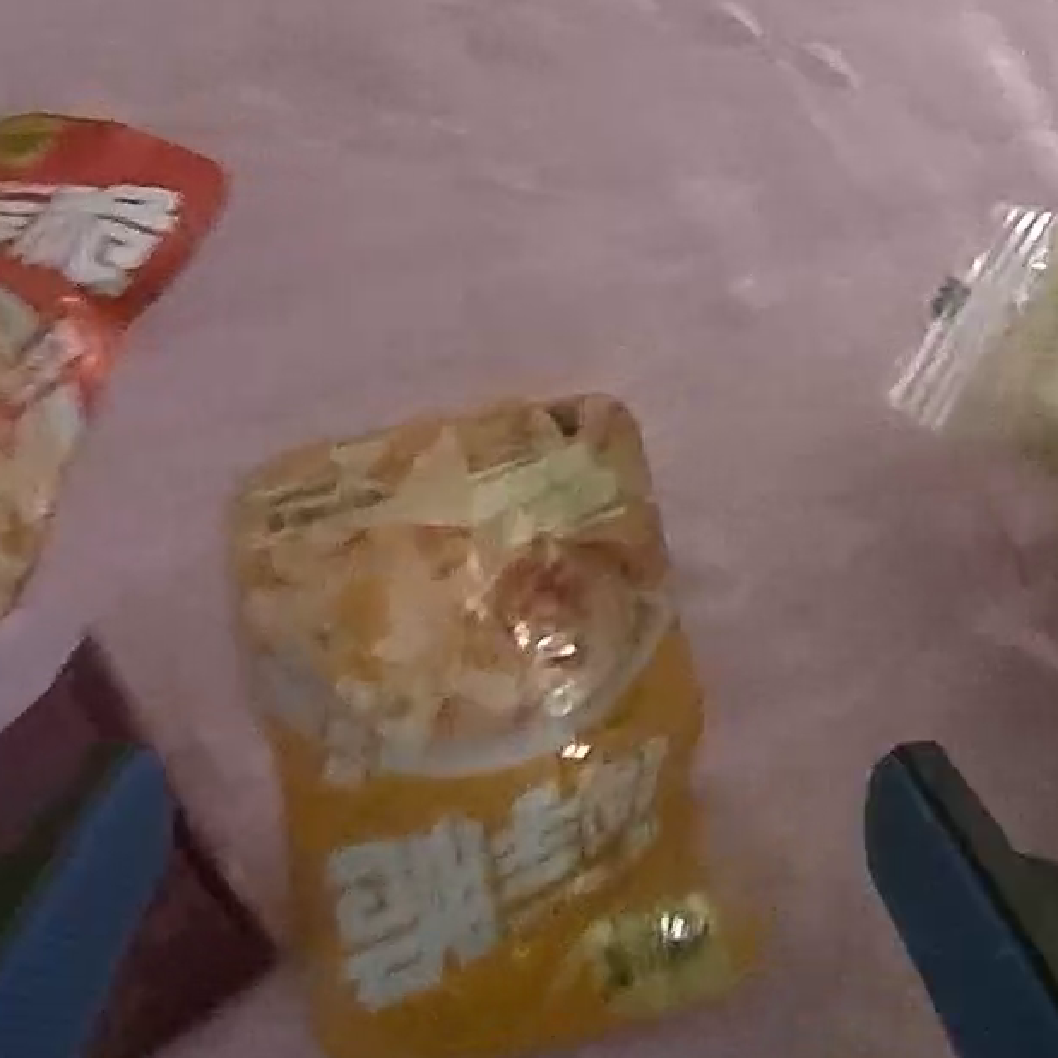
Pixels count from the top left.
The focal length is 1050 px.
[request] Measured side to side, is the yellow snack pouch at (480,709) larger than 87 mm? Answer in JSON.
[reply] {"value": false}
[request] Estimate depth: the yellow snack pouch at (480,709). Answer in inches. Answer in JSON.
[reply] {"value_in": 5.0}
